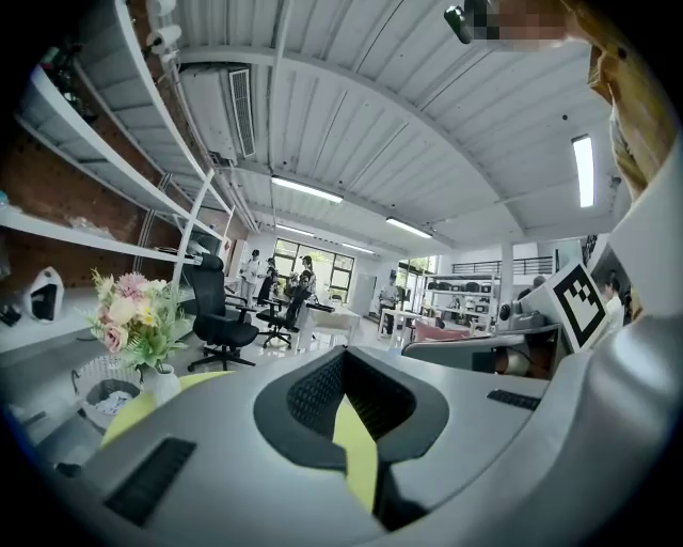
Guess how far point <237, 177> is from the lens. About 2.965 m.
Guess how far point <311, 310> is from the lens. About 1.727 m.
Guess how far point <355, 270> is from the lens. About 4.872 m.
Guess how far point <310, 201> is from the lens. About 3.741 m.
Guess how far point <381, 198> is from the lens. About 3.102 m.
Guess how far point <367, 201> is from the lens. About 3.248 m.
